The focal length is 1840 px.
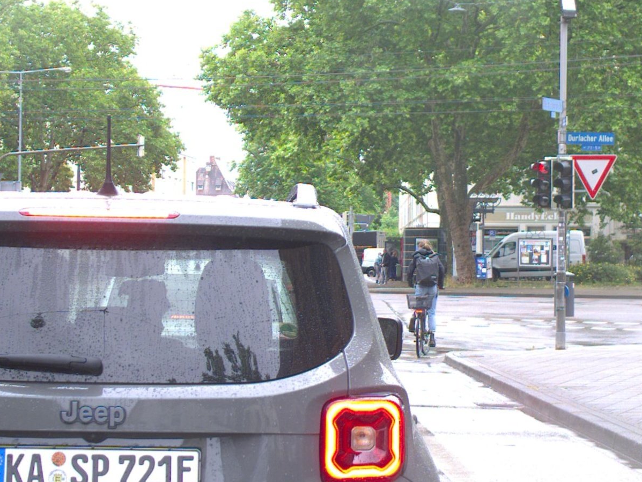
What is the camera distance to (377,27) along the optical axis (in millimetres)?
72197

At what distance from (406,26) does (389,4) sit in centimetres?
974

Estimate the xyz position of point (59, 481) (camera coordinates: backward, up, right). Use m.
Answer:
(-4.36, -0.57, -0.62)

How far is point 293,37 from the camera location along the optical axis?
76.0 meters

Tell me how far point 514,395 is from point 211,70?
57337mm

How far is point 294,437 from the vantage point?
4395 mm

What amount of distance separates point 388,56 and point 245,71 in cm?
614

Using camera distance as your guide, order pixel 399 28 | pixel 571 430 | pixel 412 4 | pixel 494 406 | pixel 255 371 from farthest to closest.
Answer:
pixel 399 28 > pixel 412 4 > pixel 494 406 > pixel 571 430 > pixel 255 371

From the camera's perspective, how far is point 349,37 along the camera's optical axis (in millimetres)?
75316

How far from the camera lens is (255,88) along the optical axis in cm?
7393

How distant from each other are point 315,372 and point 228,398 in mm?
222

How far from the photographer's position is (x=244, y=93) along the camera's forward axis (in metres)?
74.5

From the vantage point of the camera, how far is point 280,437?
438cm

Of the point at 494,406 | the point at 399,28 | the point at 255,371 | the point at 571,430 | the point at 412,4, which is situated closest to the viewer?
the point at 255,371

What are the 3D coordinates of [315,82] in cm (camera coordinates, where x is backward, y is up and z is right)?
(-7363, 629, -23)

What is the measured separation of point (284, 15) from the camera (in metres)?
78.9

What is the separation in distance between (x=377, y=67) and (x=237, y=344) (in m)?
67.4

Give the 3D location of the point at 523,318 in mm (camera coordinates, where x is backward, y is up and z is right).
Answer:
(-40111, -1677, 4412)

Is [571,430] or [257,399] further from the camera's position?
[571,430]

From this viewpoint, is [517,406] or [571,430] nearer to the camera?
[571,430]

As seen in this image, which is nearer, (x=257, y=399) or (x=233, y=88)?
(x=257, y=399)

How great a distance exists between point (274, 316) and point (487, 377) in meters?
19.0

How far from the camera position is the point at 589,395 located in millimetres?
18952
